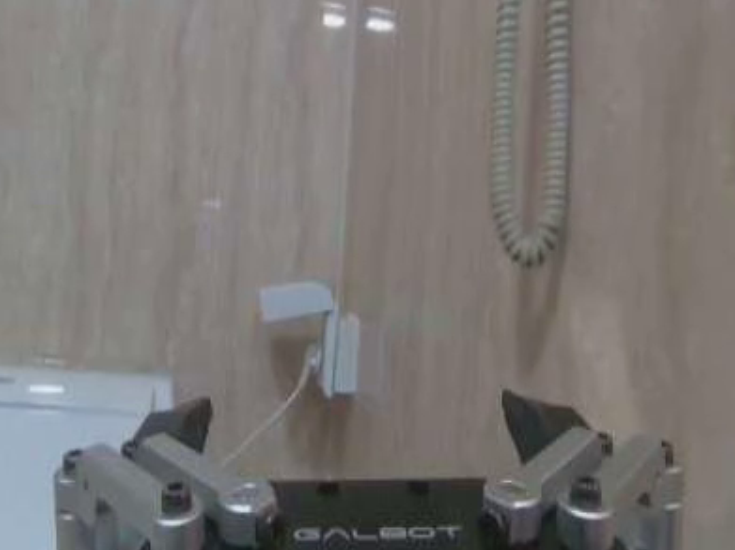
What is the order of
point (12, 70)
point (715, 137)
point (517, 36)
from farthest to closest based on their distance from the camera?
point (12, 70)
point (517, 36)
point (715, 137)

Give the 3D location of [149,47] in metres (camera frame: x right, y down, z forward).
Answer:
(-0.349, -0.274, 0.948)

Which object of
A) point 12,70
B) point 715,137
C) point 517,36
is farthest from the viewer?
point 12,70

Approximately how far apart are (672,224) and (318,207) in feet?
2.37

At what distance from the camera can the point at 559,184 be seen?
44.3 centimetres

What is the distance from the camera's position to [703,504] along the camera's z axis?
0.31 metres

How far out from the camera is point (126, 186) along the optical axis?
3.056 ft

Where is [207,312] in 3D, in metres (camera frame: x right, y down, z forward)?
(-0.254, 0.045, 0.964)

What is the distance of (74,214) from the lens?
91.1 cm

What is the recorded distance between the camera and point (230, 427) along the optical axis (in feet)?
3.14

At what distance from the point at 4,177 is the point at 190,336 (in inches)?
13.13

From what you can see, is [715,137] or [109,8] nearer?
[715,137]

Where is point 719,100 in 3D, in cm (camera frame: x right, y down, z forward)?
(17.9, -6.7, 31.4)

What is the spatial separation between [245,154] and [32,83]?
335 mm

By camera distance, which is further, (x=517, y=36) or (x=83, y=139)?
(x=83, y=139)

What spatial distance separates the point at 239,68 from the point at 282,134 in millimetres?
108

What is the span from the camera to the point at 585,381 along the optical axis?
41.6 centimetres

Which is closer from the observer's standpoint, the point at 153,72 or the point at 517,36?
the point at 517,36

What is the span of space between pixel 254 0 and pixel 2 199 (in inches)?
18.08

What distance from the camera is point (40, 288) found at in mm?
896

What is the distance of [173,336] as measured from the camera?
0.95m

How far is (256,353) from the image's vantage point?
38.89 inches

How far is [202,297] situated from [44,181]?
0.27m
